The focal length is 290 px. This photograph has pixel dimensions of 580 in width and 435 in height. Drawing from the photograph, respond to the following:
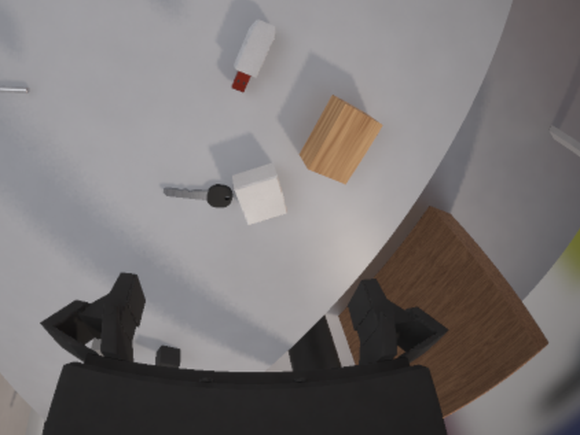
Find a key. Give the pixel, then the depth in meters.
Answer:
(209, 195), 0.209 meters

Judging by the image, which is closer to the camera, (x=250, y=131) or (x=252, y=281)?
(x=250, y=131)

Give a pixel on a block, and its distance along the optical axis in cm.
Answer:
(260, 194), 19.9 cm

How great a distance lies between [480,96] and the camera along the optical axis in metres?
0.995

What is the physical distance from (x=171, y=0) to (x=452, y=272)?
4.225 ft

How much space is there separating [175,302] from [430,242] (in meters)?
1.226

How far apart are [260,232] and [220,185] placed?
60 mm

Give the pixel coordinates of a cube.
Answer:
(168,357)

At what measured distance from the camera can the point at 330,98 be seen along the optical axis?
0.188 metres

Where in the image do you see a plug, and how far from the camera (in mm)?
(253,54), 146 mm

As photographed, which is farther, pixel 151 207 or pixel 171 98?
pixel 151 207

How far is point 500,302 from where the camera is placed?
0.870m

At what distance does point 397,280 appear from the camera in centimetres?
137.1

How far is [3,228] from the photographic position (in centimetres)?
18.1

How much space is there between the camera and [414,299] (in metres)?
1.249

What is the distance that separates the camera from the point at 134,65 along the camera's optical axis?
141 millimetres

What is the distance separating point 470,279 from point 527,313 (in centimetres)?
30.1

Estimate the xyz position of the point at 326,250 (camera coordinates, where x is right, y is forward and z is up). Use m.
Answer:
(0.036, 0.283, -0.032)

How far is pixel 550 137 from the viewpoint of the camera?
4.269 feet

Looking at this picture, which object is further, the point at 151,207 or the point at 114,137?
the point at 151,207

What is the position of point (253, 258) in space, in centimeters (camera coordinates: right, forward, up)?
(-3.3, 26.7, -3.8)
